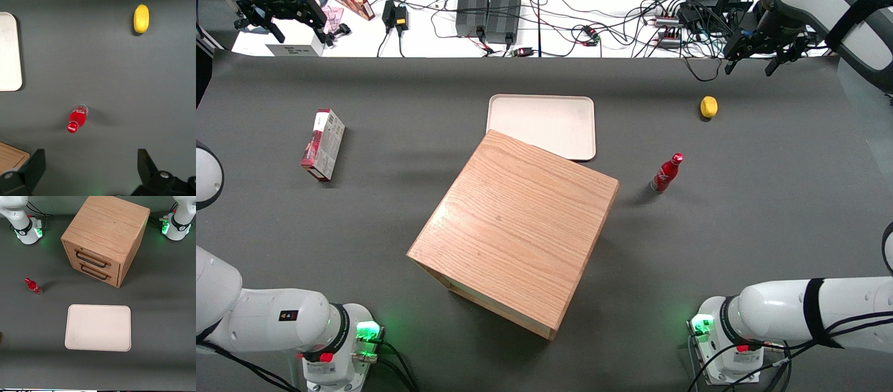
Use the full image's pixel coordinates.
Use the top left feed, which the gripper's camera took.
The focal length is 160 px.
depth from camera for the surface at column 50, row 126 around 24.3 inches
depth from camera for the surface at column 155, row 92 around 23.4 inches
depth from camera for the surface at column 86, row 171 around 25.5 inches
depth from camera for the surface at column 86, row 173 around 25.6 inches
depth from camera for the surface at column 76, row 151 around 25.0 inches
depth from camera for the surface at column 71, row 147 around 24.8 inches
